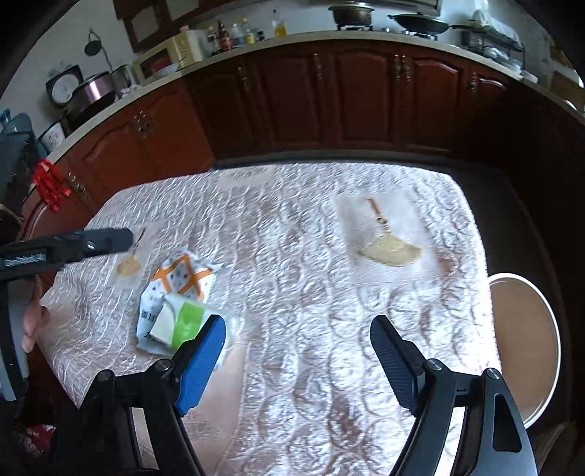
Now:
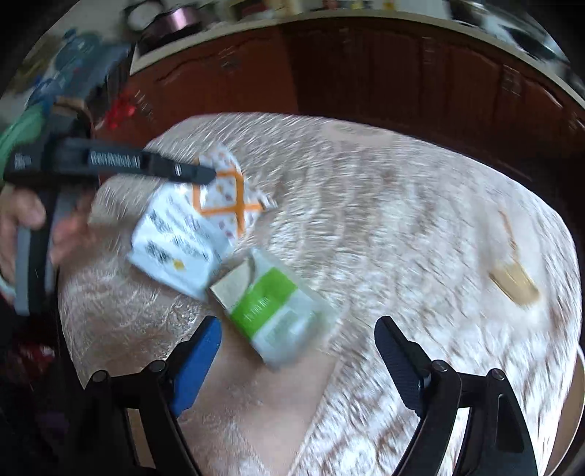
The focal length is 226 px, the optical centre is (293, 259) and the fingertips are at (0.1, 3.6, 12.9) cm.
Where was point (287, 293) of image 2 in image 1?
[200, 315]
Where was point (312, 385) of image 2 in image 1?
[235, 367]
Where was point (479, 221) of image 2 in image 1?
[345, 214]
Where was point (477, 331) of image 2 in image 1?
[353, 298]
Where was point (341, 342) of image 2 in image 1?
[246, 332]
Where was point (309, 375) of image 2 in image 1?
[232, 361]
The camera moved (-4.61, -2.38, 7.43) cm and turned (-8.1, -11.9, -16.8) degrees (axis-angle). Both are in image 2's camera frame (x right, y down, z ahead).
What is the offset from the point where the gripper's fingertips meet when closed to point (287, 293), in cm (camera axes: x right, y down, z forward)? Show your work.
In image 1: (200, 315)
Lens distortion: too large to triangulate
Depth ≈ 13.6 cm
Right of the camera = (x - centre x) · depth / focal length = (287 - 293) · 13.6 / 226 = -0.4 cm
Down from the camera = (y - centre y) · depth / focal length = (293 - 259) · 13.6 / 226 = 2.0 cm
Offset = (right, down, depth) - fingertips = (-0.4, 2.0, 13.6) - (0.1, 3.6, 12.9) = (-0.5, -1.6, 0.7) cm
Between the fingers? maybe
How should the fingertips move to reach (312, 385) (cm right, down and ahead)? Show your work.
In image 1: (235, 367)
Lens distortion: large, but it has little effect on this depth
With the camera's turn undone = (235, 367) rotated by (8.1, 11.9, 16.8) degrees = (263, 314)
Disparity in y = 314 - 385 = -71 px
Pixels from centre = 314 - 259 = 55 px
Depth = (focal length · move down - pixels from centre · move ahead) / disparity = (226 · (-2.38) - 55 · 7.43) / (-71) = (-537.88 - 408.65) / (-71) = -946.53 / (-71) = 13.3 cm
Right of the camera ≈ 1.2 cm
Down from the camera ≈ 8.3 cm
Offset = (right, down, depth) - fingertips = (1.2, 8.3, 13.3) - (0.1, 3.6, 12.9) = (1.1, 4.7, 0.4) cm
Between the fingers? no
